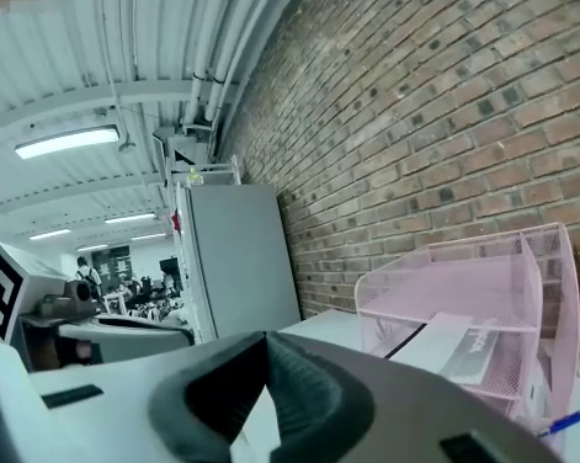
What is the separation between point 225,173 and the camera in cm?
152.3

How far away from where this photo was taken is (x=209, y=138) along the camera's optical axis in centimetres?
190.2

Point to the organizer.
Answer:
[489,280]

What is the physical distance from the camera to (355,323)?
0.690 meters

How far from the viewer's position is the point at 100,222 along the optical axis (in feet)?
8.532

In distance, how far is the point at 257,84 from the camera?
119.5 centimetres

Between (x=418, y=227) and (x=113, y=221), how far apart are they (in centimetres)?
445.3

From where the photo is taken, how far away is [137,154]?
2110 mm

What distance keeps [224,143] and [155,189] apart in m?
2.021

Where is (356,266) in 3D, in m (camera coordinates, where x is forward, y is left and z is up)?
(0.755, -0.278, -0.143)

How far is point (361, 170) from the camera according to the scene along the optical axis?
67.6 centimetres

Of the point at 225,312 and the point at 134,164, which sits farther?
the point at 134,164

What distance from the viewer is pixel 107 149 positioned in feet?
5.742

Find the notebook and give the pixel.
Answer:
(452, 346)

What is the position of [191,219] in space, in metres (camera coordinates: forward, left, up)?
(0.807, 0.466, 0.060)

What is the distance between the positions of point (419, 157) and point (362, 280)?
46.1cm

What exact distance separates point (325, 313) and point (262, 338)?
0.860 metres

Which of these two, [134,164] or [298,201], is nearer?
[298,201]
